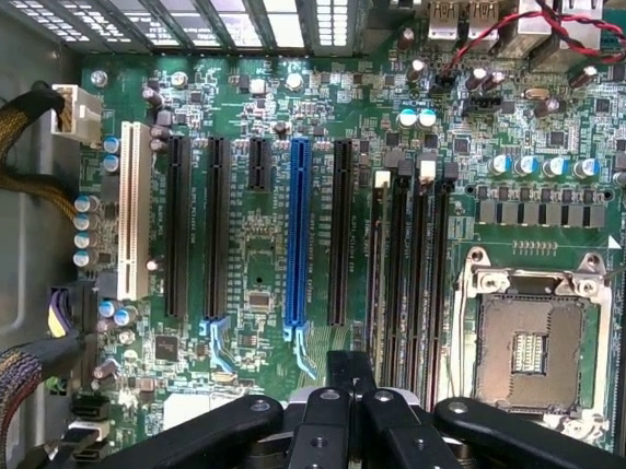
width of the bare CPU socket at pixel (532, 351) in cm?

approx. 4.9 cm

